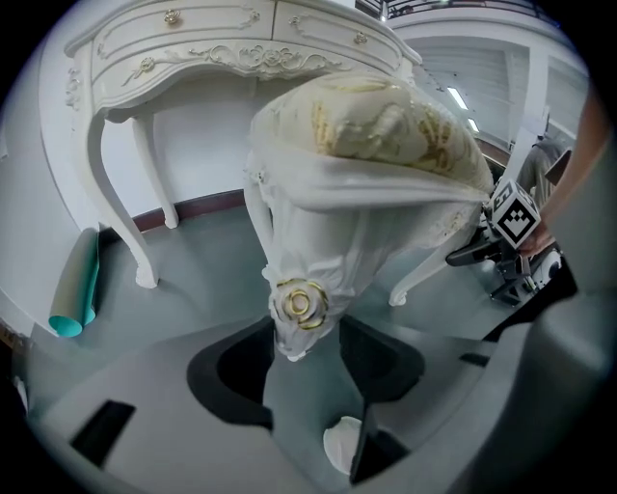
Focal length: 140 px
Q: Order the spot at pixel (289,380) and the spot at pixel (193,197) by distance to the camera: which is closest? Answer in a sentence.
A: From the camera's viewpoint, the closer of the spot at pixel (289,380) and the spot at pixel (193,197) is the spot at pixel (289,380).
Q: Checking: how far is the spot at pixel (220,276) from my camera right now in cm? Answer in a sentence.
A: The spot at pixel (220,276) is at a depth of 45.9 centimeters.
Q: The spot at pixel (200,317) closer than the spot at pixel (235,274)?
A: Yes.
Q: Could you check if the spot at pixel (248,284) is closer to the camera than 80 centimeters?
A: Yes.
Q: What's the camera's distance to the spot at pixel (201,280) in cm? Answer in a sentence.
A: Along the camera's viewing axis, the spot at pixel (201,280) is 43.5 centimeters out.
